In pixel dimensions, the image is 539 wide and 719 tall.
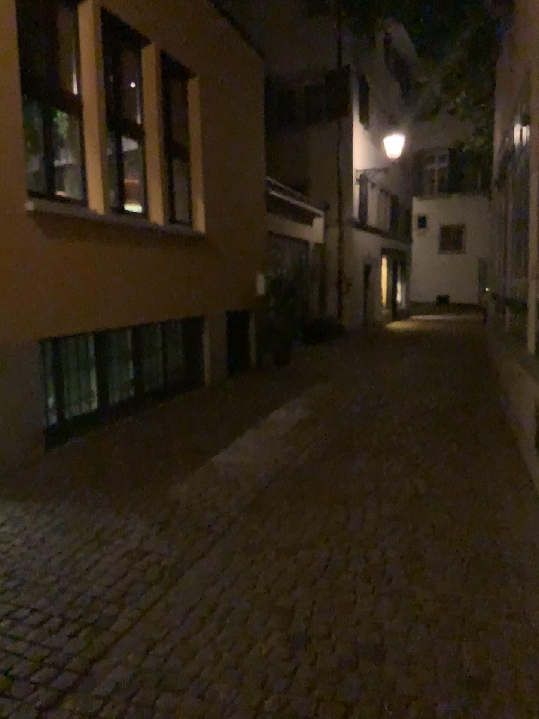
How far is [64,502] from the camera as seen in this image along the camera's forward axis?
4062 millimetres

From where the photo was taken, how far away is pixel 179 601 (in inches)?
113

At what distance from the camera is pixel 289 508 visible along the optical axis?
3.96 meters

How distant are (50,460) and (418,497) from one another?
289 cm

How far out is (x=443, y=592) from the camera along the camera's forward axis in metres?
2.84

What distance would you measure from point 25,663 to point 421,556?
1953 mm

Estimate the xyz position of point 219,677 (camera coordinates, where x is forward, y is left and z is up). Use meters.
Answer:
(2.33, 0.19, -1.25)

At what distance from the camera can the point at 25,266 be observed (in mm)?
4898

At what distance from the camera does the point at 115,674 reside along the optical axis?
2381 millimetres

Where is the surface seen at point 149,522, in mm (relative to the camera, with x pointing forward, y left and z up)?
(3762, 744, -1062)

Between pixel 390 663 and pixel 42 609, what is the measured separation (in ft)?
5.24

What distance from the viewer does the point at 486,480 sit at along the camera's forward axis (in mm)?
4305

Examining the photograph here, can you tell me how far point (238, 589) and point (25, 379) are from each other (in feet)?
9.26

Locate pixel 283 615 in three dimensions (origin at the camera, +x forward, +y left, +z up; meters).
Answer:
(2.72, -0.07, -1.18)

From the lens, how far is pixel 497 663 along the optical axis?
7.62 ft

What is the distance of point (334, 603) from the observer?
279cm
